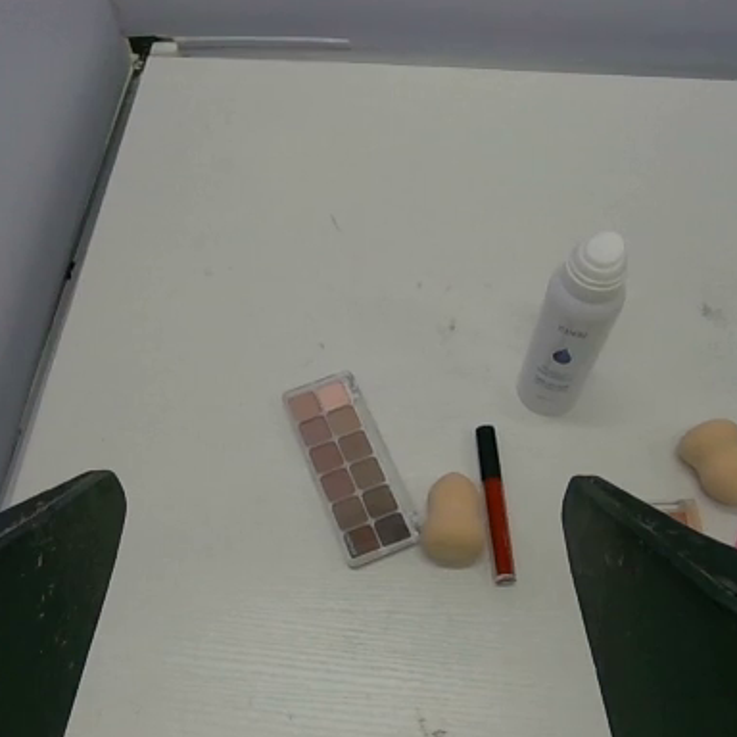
Is the white bottle rightward of where the gripper currently is?
yes

The gripper tips — how far from the long eyeshadow palette at column 371, row 513?
about 331 mm

If the end effector travels 100 mm straight along where it's pointed, does it stop short of the white bottle?
yes

